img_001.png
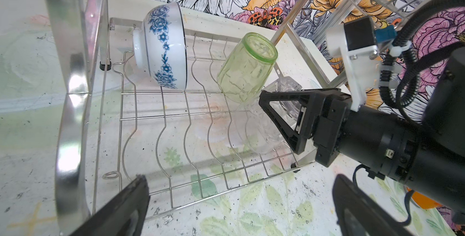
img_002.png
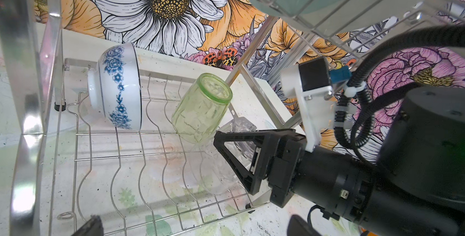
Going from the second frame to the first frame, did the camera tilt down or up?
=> down
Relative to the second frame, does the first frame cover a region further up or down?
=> down
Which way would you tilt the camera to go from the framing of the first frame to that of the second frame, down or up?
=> up
